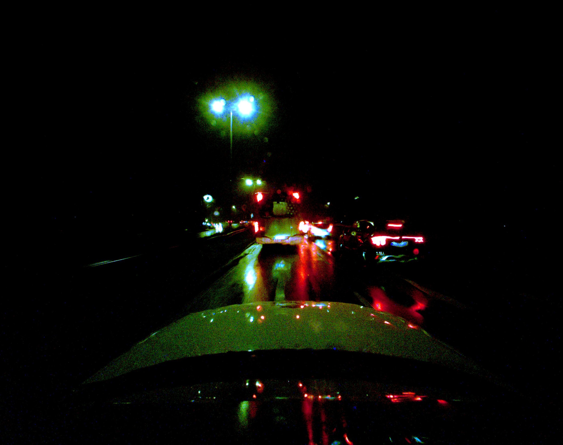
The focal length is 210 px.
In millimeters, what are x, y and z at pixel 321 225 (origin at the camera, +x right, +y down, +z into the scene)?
(3120, 376, 18155)

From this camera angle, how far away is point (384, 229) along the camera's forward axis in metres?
6.17

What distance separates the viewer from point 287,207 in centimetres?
1086

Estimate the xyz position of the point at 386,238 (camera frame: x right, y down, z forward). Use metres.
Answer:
(2.91, 0.49, 6.05)

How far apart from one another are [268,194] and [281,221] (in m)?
1.57

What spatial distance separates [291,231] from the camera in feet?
35.7

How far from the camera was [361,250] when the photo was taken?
699cm

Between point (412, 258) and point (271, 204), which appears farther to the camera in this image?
point (271, 204)

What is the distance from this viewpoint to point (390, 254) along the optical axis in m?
5.98

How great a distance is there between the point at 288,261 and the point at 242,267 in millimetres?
3958

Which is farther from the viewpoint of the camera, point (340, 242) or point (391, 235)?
point (340, 242)

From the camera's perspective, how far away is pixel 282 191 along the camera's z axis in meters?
11.0

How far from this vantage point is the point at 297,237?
1087 cm

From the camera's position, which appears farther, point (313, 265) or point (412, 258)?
point (313, 265)

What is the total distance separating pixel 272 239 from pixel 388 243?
19.8 ft

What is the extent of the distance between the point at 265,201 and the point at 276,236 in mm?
1866

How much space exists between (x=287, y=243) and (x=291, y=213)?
154 cm

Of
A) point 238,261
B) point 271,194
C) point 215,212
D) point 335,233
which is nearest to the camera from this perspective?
point 238,261

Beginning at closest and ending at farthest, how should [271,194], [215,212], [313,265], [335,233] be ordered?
[313,265], [271,194], [335,233], [215,212]

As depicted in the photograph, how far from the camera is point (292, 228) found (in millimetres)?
10875

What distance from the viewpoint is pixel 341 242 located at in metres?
9.39

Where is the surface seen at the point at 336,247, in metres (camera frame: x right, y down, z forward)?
(2.91, 1.47, 11.88)

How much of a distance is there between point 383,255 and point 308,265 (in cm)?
244
